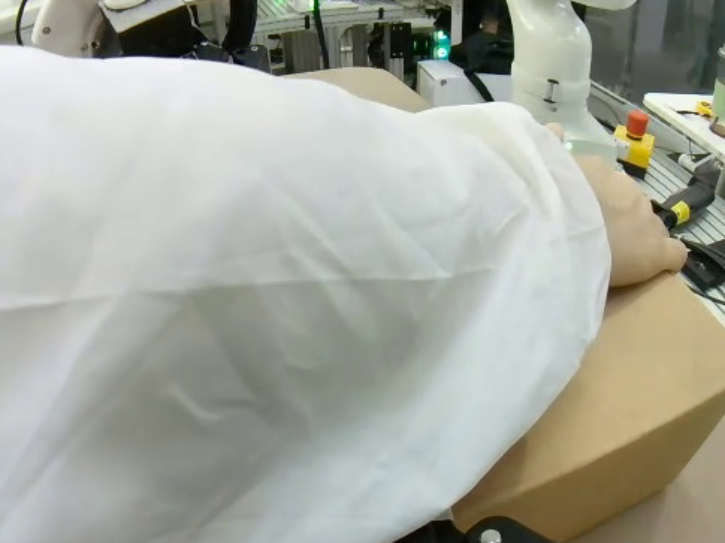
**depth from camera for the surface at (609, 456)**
It's roughly 174 mm from the lens.

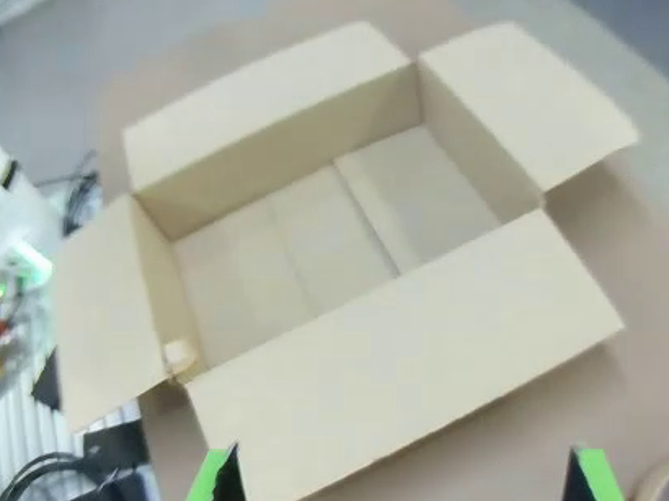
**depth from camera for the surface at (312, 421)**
It's roughly 435 mm from the lens.

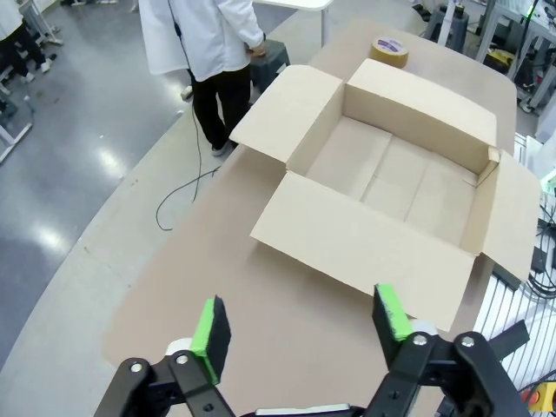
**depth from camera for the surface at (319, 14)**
It's roughly 2446 mm from the lens.

